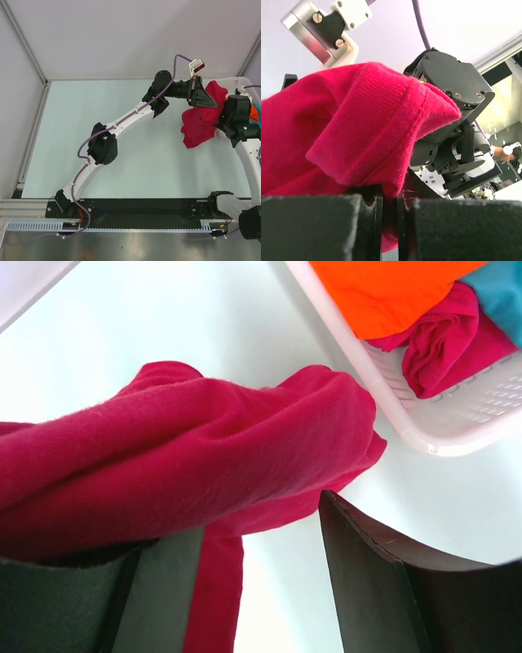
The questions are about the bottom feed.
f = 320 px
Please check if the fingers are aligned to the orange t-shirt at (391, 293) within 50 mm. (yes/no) No.
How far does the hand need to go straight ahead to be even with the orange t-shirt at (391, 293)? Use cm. 15.8
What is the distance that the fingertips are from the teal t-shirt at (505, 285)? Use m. 0.230
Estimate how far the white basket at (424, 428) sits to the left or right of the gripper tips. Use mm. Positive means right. 120
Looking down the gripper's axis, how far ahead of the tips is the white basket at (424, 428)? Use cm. 8.5
